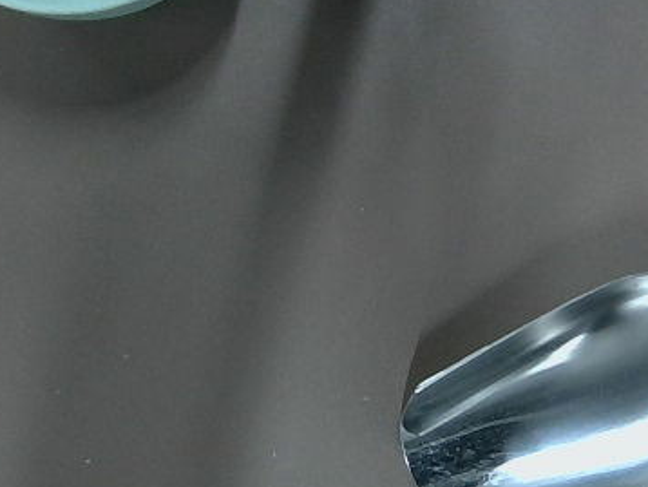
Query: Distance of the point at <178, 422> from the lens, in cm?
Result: ~33.9 cm
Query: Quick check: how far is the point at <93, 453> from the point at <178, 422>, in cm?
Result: ~3.6 cm
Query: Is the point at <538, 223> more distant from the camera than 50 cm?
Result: No
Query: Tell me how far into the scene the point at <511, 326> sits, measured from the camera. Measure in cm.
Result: ~34.2 cm
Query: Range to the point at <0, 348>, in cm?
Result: ~34.1 cm
